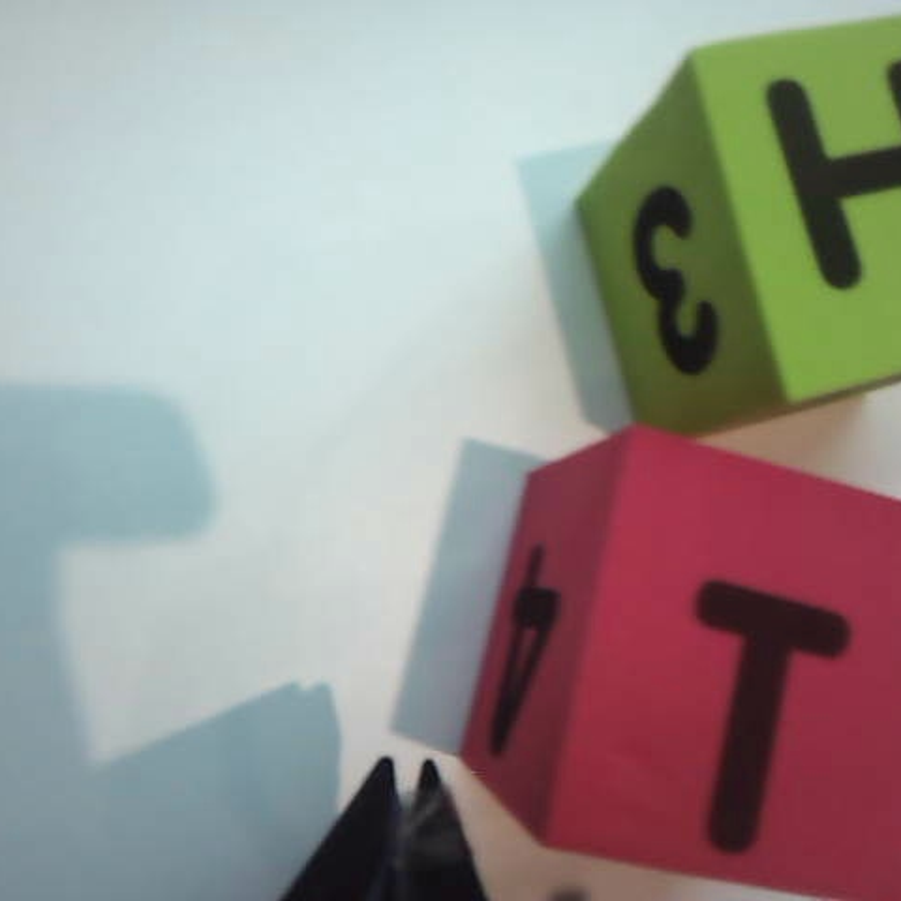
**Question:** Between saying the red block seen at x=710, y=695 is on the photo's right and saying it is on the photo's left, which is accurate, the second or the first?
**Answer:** The first.

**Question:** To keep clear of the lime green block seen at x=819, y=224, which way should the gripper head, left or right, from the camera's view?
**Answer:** Left.

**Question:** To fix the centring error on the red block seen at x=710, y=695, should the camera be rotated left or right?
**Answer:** Right.

